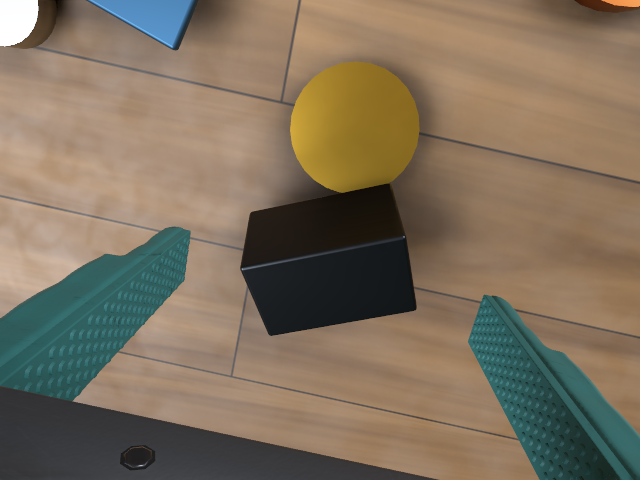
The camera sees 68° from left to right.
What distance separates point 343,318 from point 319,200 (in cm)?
6.4

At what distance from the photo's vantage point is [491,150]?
0.862 ft

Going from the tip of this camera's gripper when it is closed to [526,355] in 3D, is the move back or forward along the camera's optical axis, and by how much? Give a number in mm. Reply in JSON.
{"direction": "back", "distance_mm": 52}

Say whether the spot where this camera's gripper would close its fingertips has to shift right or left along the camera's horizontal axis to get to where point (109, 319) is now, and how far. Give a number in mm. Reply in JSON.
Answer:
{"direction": "left", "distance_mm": 65}

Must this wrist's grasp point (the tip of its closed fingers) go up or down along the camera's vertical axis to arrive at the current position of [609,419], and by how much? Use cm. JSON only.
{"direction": "down", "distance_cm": 2.7}

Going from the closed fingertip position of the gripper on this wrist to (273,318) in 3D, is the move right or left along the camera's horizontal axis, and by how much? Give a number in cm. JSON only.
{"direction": "left", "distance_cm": 2.9}

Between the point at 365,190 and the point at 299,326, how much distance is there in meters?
0.08

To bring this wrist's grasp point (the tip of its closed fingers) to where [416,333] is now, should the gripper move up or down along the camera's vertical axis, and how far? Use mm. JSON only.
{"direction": "down", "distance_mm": 38}

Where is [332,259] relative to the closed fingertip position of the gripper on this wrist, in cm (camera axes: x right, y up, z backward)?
(0.1, 1.2, -1.4)

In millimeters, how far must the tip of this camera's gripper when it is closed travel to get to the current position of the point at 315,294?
28

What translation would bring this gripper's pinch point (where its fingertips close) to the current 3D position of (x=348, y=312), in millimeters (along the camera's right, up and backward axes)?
(9, -17, -35)

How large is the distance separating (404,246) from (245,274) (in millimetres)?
76

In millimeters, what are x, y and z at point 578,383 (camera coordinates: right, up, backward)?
(77, -43, -140)

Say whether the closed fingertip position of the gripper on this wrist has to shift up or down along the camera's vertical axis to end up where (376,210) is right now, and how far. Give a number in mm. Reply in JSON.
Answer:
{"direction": "up", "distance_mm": 35}

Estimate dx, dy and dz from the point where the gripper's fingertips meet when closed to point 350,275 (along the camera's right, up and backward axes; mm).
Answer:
(9, 4, -20)

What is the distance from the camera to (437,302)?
0.955 feet

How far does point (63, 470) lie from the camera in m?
0.06

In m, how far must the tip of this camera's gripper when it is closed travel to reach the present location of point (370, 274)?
0.03

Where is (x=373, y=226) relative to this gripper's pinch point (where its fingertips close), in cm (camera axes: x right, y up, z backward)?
(2.0, 2.7, -1.8)

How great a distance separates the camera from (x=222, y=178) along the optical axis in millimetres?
276
